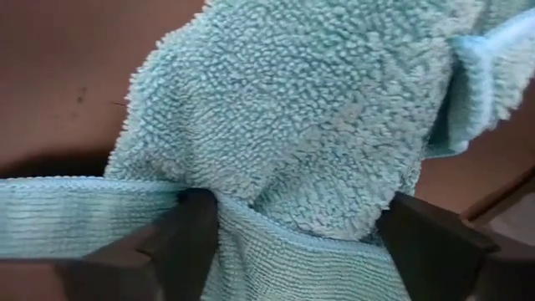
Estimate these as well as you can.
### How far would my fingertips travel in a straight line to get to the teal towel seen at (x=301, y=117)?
4.2 centimeters from the fingertips.

